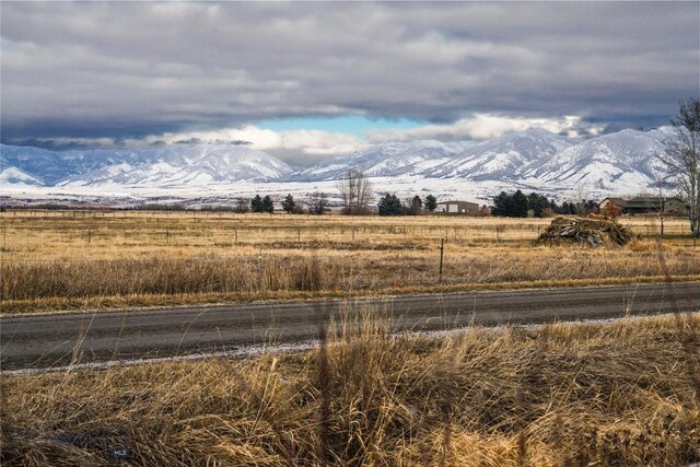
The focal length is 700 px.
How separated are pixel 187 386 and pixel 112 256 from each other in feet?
93.9

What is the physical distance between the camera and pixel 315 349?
8320 millimetres

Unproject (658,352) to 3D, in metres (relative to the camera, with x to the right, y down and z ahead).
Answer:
(3.84, 1.48, 8.74)

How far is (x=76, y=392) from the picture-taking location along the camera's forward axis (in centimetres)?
617

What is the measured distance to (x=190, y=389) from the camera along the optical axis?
621cm

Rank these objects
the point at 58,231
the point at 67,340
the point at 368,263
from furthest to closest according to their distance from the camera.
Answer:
the point at 58,231, the point at 368,263, the point at 67,340

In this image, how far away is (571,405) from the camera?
22.0 feet

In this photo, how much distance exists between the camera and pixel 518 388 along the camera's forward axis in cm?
694

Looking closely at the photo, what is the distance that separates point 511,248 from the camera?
42.8 metres

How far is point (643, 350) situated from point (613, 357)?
31.9 inches

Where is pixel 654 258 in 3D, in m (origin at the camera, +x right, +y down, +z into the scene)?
(11.43, 0.94, 26.38)

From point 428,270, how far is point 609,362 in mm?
16245

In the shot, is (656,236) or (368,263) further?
(368,263)

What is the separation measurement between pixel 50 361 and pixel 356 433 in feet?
17.1

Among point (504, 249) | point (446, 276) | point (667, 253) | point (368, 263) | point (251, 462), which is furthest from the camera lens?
point (504, 249)

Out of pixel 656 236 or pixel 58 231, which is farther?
pixel 58 231

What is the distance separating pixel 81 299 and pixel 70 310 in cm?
102

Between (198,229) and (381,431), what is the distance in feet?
232

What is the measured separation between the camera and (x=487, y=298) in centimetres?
1636

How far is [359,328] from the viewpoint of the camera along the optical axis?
740 centimetres

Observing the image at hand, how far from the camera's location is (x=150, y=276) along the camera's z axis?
54.5ft

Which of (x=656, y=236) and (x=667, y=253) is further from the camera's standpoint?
(x=667, y=253)

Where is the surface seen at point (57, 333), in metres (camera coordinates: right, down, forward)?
(-4.66, 1.58, 11.20)
